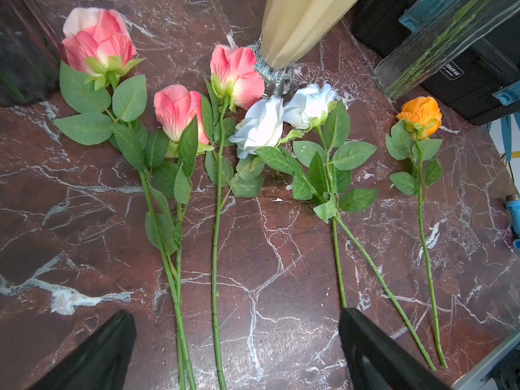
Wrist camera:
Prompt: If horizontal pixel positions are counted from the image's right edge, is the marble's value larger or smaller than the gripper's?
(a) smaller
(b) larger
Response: (b)

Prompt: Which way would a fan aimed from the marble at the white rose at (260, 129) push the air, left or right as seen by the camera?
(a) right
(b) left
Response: (a)

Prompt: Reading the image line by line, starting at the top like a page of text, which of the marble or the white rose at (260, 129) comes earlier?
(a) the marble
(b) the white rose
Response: (b)

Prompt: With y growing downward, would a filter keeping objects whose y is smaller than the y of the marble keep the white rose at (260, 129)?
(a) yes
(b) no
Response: (a)

